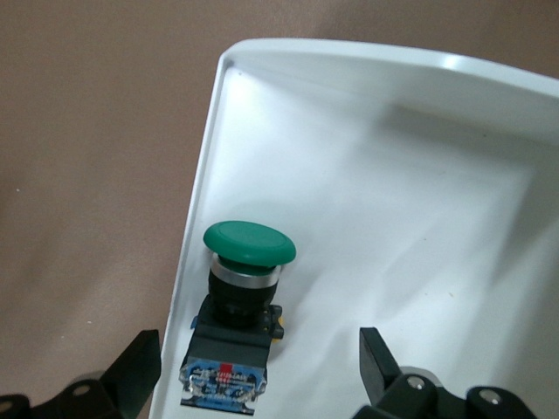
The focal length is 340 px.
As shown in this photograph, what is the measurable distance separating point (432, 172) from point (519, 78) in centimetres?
9.7

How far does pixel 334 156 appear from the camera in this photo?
187mm

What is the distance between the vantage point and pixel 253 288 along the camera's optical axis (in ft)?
0.502

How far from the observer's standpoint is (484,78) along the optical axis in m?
0.094

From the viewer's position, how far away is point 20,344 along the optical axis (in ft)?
0.843

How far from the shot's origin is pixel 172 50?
22.0cm

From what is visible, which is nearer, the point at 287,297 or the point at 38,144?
the point at 287,297

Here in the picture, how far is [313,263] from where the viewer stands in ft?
0.657

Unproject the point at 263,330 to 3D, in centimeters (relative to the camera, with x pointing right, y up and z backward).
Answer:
(-0.8, -5.5, -15.5)

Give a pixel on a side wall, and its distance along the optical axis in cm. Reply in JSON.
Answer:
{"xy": [203, 201], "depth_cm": 18.5}

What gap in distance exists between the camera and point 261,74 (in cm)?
17.0

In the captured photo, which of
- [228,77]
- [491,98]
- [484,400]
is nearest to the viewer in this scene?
[484,400]

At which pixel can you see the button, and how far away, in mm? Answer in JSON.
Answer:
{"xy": [247, 288], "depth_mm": 152}

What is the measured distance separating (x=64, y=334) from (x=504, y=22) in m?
0.385

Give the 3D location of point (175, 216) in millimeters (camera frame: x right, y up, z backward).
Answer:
(-76, -4, -242)

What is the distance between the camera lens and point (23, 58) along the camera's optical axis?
0.715 ft

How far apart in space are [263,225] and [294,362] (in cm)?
9.6

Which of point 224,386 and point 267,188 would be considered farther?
point 267,188

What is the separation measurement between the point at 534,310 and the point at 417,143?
109 millimetres
